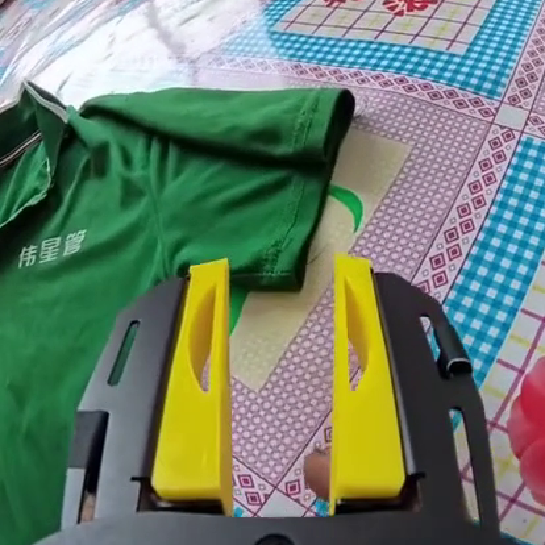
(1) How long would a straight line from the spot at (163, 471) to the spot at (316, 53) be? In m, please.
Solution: Somewhere around 0.366 m.
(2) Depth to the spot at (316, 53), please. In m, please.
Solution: I'd say 0.322 m.
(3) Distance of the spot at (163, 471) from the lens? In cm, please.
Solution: I'd say 6.2 cm.
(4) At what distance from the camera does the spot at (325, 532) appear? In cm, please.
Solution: That's 4.7 cm.
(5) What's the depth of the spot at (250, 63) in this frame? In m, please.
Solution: Somewhere near 0.348 m.
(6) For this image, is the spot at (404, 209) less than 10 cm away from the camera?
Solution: No
